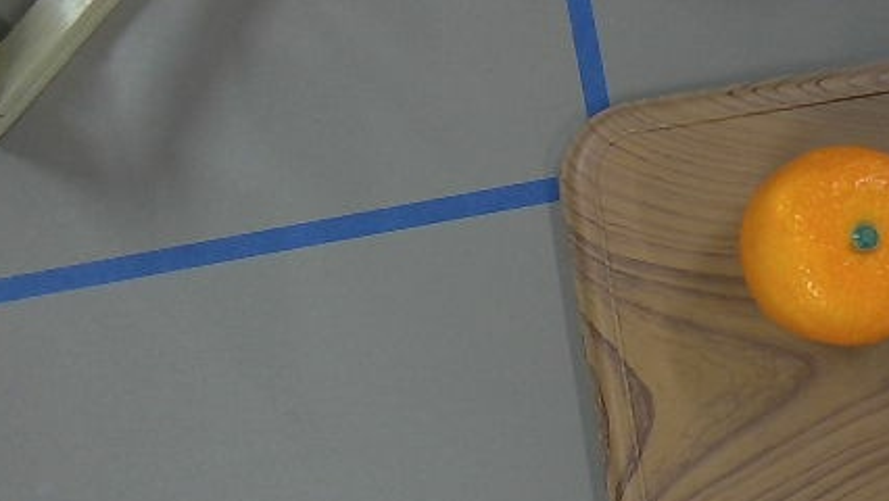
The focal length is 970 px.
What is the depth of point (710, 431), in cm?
38.0
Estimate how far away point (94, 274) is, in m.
0.408
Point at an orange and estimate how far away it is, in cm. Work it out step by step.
Pixel: (846, 232)
Edges: (844, 147), (844, 343)
Size in pixels = 343 - 147 = 196 px
True size ≈ 6.9 cm
Depth = focal length · true size / size in pixels = 970 · 6.9 / 196 = 34.1 cm
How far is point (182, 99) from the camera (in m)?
0.413
